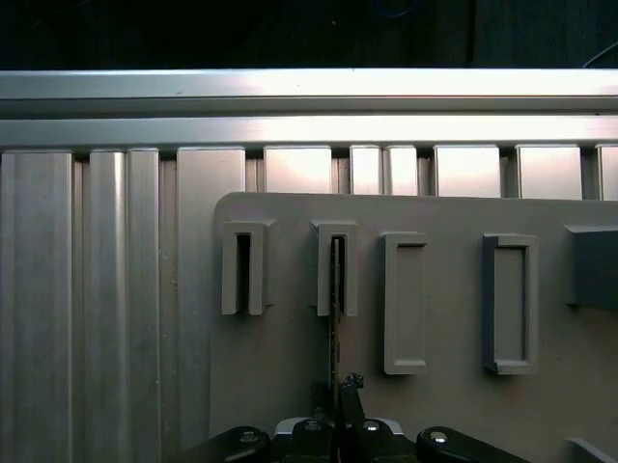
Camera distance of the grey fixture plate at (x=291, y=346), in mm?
167 millimeters.
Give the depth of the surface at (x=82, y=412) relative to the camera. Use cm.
16.9 centimeters.
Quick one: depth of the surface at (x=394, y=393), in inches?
Its depth is about 6.6 inches.
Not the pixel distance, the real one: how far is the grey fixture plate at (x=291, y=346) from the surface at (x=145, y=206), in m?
Around 0.091 meters, point to point.
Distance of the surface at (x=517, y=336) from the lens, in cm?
The depth is 16.0 centimeters.
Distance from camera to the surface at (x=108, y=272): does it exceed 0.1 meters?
yes
